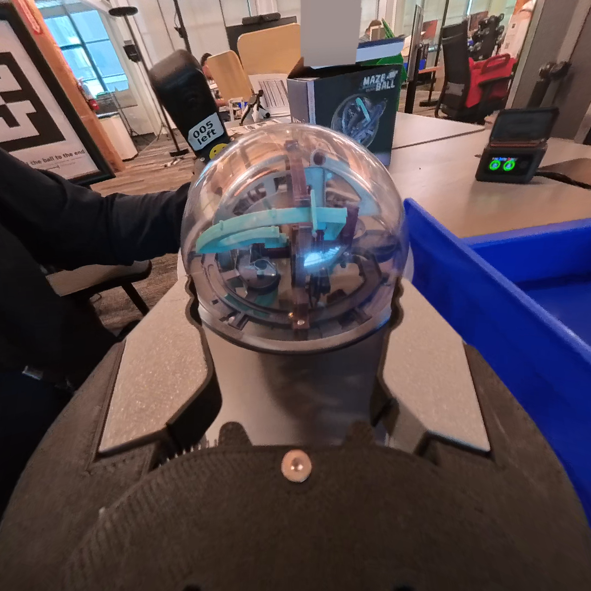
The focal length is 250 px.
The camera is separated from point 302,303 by 12.0cm.
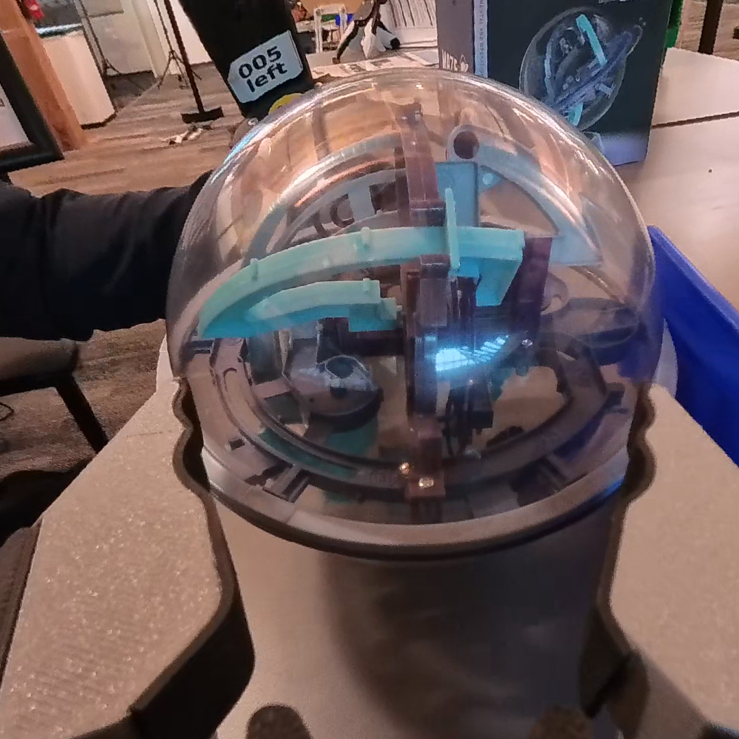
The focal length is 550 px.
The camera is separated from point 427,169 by 13.4cm.
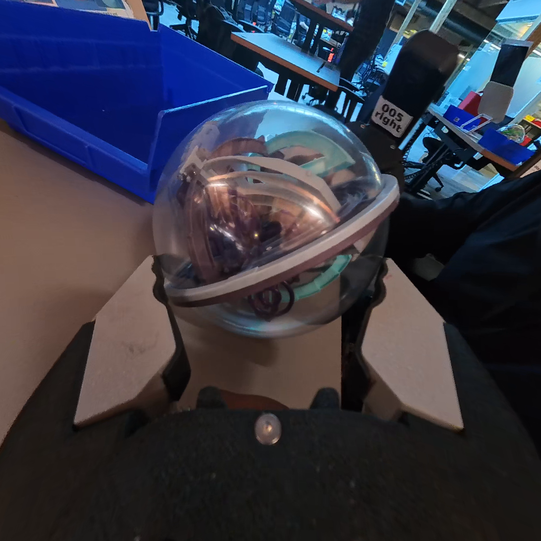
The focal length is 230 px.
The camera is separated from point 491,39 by 458.3cm.
